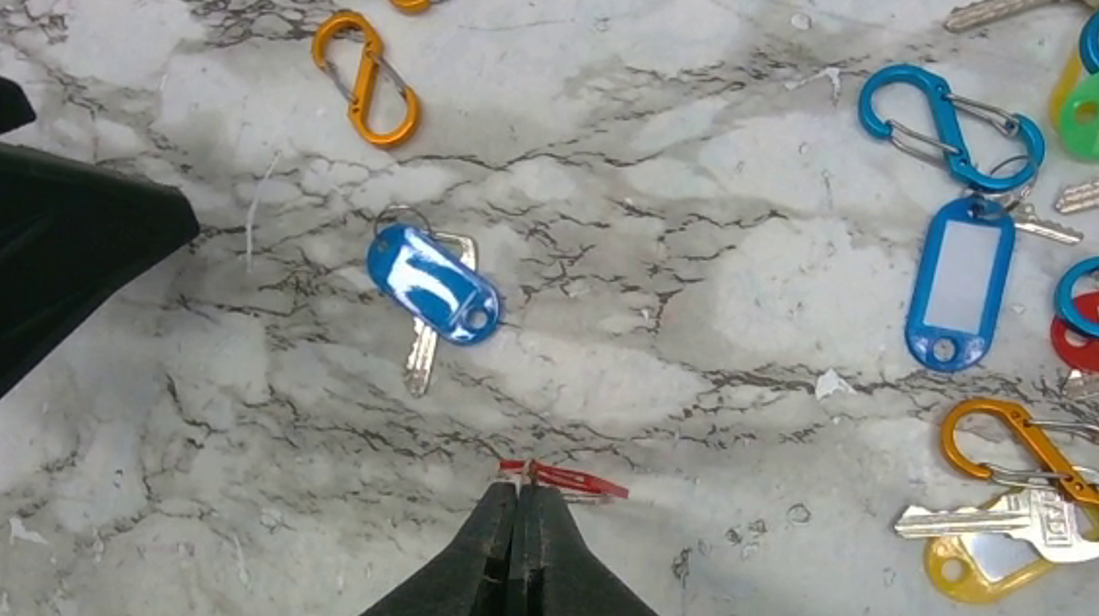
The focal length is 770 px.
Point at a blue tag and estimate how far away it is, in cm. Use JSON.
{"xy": [965, 263], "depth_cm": 20.8}
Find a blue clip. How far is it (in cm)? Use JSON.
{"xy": [948, 146], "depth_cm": 20.7}
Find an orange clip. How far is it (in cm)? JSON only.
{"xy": [347, 20], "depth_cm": 25.4}
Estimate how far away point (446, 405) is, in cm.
23.9
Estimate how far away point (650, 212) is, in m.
0.230
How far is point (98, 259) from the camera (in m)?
0.180
